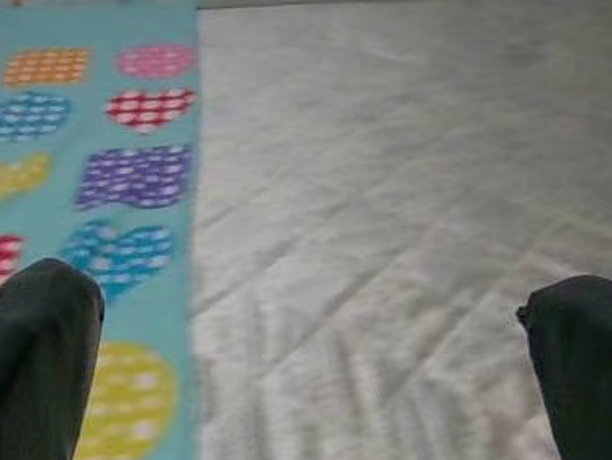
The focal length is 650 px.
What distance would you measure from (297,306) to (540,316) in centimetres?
53.3

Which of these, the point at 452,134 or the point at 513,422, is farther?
the point at 452,134

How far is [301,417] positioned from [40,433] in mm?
476

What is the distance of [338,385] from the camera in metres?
0.555

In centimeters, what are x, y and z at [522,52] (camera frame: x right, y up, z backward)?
(35.8, 29.3, -112.3)

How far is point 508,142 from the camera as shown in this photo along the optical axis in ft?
2.895

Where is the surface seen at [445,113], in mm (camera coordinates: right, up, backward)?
(196, 163, -947)

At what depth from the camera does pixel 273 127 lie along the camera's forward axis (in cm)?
91.0

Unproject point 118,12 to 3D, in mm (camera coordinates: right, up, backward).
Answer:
(-355, 409, -1229)

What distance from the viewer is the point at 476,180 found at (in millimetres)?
808

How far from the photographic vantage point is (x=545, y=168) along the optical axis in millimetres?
833

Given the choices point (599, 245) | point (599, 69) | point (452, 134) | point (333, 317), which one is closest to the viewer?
point (333, 317)

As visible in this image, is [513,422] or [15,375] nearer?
[15,375]

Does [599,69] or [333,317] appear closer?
[333,317]

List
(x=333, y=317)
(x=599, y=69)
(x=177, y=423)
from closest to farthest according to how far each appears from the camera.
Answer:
(x=177, y=423) < (x=333, y=317) < (x=599, y=69)

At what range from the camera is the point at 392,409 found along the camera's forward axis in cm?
53.6

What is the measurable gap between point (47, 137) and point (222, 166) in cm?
25.2

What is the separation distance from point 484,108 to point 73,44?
68.5 cm

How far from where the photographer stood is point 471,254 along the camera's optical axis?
0.696 metres

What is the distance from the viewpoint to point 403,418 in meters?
0.529

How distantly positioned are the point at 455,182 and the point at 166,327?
0.401 m

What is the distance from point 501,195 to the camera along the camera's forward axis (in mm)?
784

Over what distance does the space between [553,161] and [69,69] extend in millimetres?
733
